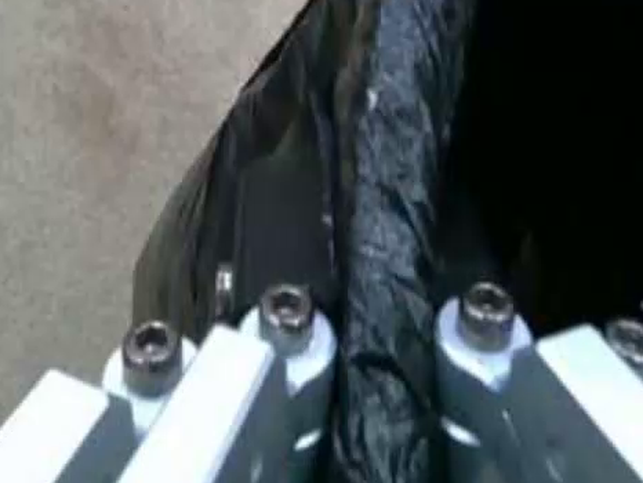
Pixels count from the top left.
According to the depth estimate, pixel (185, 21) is 53 cm from the camera.
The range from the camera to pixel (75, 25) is 51 cm.
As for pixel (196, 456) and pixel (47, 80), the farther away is pixel (47, 80).
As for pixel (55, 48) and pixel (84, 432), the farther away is pixel (55, 48).
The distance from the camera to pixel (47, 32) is 50 cm.
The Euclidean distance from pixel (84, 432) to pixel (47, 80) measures 46 cm.
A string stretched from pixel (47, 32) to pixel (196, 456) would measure 49 cm.
